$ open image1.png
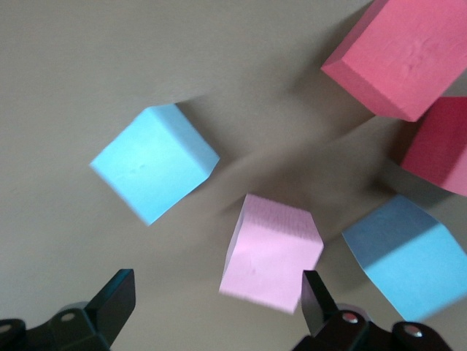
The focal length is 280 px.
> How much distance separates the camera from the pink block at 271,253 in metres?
0.204 m.
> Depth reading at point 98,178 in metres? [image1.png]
0.262 m.
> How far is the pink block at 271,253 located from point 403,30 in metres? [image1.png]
0.159 m.
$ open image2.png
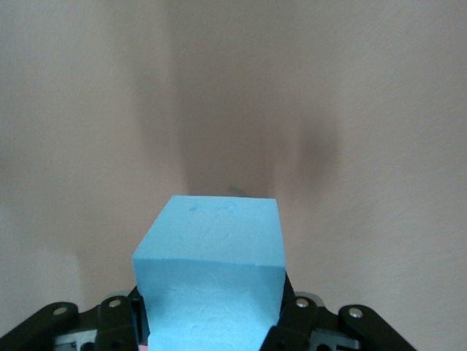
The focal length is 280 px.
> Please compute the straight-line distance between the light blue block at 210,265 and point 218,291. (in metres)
0.013 m.
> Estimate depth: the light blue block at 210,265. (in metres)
0.109 m.
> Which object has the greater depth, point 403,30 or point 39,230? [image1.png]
Point 39,230.
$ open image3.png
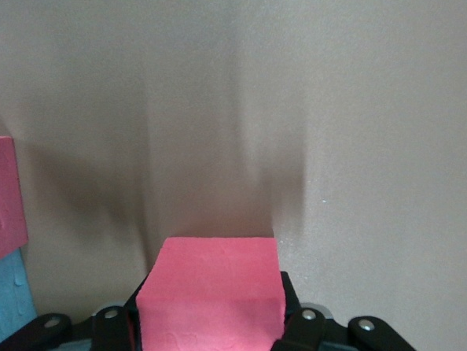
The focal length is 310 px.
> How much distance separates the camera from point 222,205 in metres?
0.167 m.
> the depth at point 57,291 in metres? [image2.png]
0.299 m.
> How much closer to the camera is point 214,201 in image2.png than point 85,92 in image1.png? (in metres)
0.085 m.
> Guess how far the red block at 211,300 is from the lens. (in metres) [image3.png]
0.118 m.
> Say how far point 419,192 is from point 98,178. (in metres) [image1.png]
0.287 m.
